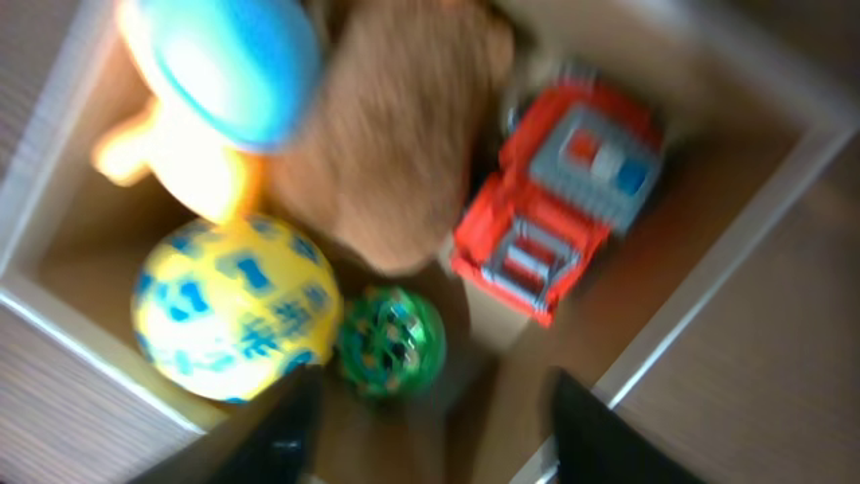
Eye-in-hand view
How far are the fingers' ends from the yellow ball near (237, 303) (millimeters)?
That's about 74 millimeters.
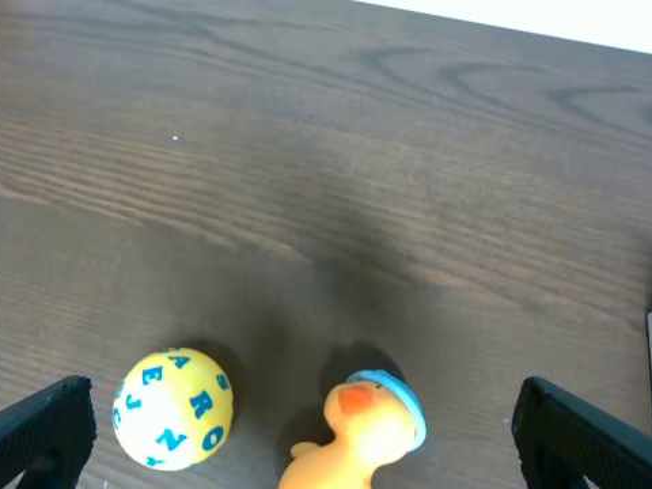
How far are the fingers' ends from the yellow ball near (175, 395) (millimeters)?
That's about 153 millimeters.
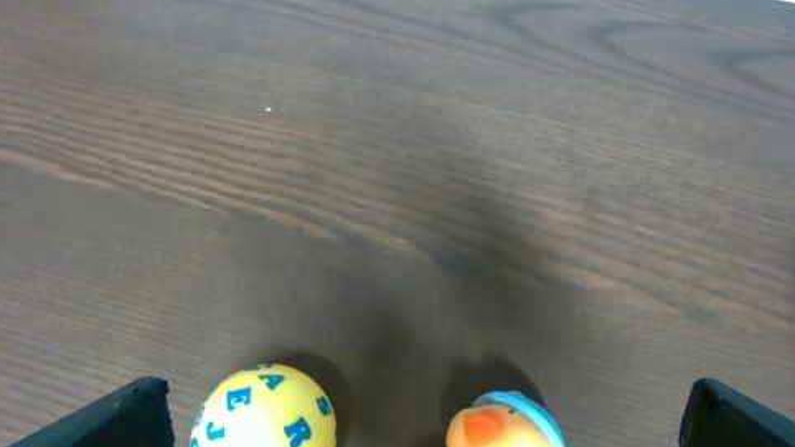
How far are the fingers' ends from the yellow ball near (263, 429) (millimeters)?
That's about 158 millimeters.
